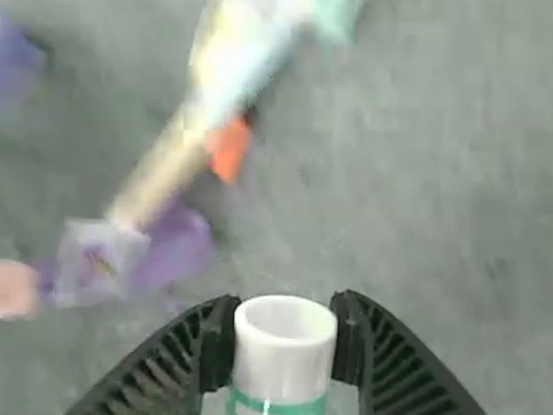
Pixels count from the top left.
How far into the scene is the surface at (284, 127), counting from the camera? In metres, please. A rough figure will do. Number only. 0.28
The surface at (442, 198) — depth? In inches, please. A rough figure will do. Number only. 11
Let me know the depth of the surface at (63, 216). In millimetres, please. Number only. 287
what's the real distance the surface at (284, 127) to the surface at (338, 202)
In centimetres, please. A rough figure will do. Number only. 4
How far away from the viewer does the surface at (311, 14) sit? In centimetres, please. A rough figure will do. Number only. 28
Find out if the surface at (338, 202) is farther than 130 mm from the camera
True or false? true
